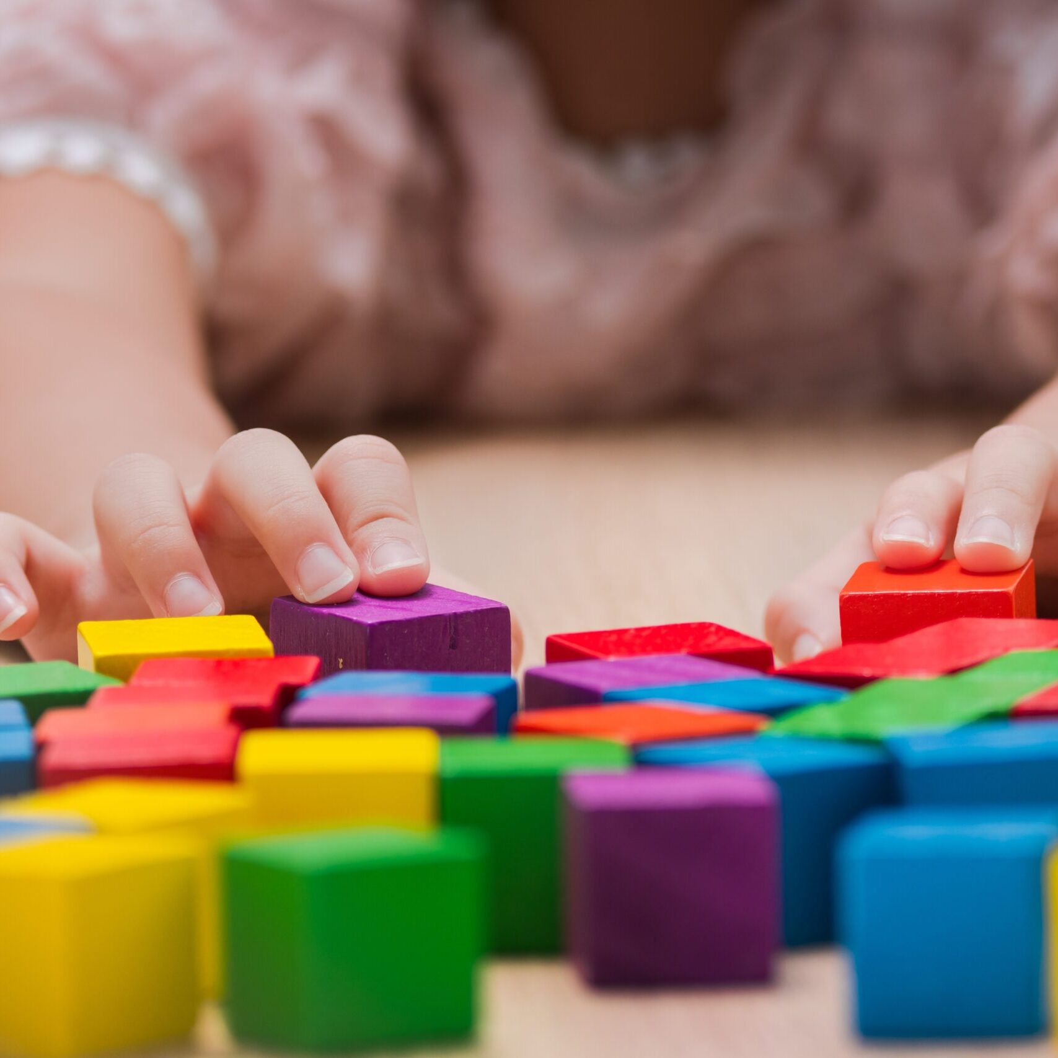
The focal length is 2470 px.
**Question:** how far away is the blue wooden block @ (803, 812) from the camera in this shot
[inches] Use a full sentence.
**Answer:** The estimated depth of the blue wooden block @ (803, 812) from the camera is 12.0 inches.

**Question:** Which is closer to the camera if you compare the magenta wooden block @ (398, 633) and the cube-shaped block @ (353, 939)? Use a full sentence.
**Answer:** Between the magenta wooden block @ (398, 633) and the cube-shaped block @ (353, 939), the lens is nearest to the cube-shaped block.

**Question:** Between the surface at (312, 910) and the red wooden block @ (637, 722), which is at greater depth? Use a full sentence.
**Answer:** Between the surface at (312, 910) and the red wooden block @ (637, 722), the greater distance from the camera belongs to the red wooden block @ (637, 722).

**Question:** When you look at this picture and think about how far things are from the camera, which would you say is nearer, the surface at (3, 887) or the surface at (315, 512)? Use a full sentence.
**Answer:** Measured from the camera, the closer of the surface at (3, 887) and the surface at (315, 512) is the surface at (3, 887).

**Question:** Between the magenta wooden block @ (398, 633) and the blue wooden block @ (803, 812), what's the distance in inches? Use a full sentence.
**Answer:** The blue wooden block @ (803, 812) lies at a distance from the magenta wooden block @ (398, 633) of about 3.8 inches.

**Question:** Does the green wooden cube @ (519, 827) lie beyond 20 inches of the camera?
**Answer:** Nope.

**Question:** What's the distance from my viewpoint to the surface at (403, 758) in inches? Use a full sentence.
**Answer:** In camera coordinates, the surface at (403, 758) has a depth of 11.9 inches.

